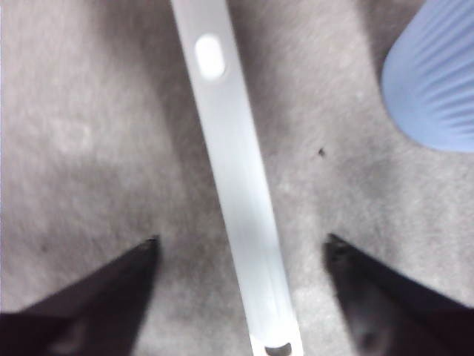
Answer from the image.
[request] What's the vertical misalignment between the gripper heading and the cup brush at [230, 171], seen in the wrist cam? No need to be exact.
[reply] 3 cm up
